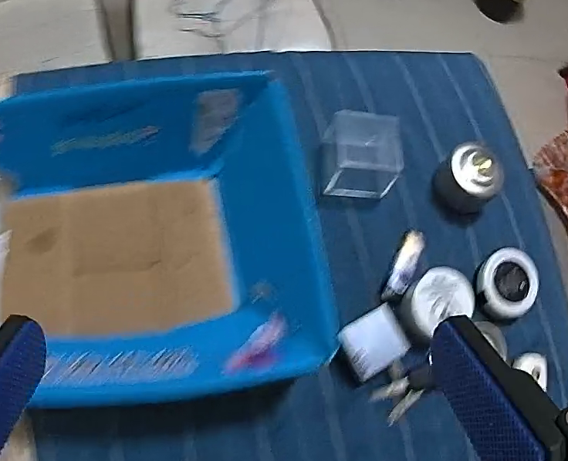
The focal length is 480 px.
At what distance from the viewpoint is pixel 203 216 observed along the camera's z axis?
46.3cm

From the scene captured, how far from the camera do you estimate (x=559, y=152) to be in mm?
836

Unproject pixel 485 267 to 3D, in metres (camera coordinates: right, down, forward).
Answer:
(0.218, 0.044, 0.480)

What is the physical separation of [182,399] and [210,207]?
18.9 cm

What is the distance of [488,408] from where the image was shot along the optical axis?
0.093 meters

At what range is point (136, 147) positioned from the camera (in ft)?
1.423

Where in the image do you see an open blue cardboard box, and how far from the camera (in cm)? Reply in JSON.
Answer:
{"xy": [116, 241], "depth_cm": 44.4}

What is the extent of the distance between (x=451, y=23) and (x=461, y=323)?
1.860 m

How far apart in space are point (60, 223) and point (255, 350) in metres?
0.238

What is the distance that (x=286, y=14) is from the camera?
3.177 ft

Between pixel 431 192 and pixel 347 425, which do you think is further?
pixel 431 192

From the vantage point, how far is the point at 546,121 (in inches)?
61.74

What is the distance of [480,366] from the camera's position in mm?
99

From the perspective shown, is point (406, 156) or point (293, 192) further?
point (406, 156)

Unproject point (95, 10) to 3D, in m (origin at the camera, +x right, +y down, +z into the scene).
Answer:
(-0.418, -0.489, 0.912)

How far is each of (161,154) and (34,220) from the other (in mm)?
151

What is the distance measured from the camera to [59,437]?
0.375 meters

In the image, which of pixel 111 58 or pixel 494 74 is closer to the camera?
pixel 111 58
